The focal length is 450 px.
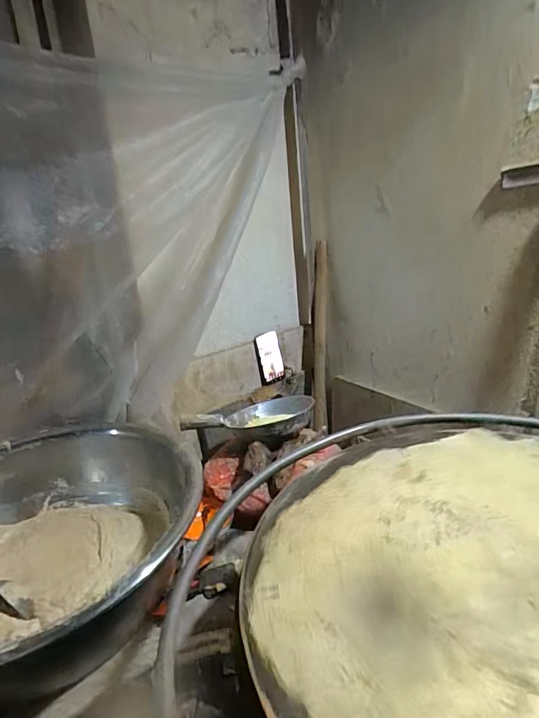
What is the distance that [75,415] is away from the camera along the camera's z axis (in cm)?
107.4

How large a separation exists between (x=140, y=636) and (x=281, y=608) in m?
0.351

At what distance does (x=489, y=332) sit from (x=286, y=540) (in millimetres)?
740

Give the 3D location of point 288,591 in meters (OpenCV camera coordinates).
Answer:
(0.022, 0.265, 0.509)

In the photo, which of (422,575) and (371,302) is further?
(371,302)

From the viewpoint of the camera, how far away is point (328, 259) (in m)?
1.462

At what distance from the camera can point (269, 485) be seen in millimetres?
959

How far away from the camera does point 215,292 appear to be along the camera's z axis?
1149mm

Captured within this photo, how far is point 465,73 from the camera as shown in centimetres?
92.4

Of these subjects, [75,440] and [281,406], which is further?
[281,406]

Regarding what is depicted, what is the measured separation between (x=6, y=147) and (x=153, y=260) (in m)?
0.370

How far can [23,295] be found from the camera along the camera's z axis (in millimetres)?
956

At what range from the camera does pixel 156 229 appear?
1.117m

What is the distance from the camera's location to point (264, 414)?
3.896 ft

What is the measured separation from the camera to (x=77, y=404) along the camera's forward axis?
3.525 feet

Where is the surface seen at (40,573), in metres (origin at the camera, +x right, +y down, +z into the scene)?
(-0.421, 0.395, 0.824)

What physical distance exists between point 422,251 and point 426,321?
19.9 cm

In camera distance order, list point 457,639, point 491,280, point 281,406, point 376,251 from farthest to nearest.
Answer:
point 376,251
point 281,406
point 491,280
point 457,639

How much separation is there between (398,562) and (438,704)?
15.9cm

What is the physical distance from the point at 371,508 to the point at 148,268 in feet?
2.564

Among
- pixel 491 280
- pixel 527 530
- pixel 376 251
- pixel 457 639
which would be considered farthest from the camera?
pixel 376 251

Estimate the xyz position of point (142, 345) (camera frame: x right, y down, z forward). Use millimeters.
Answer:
(-319, -35, 1124)
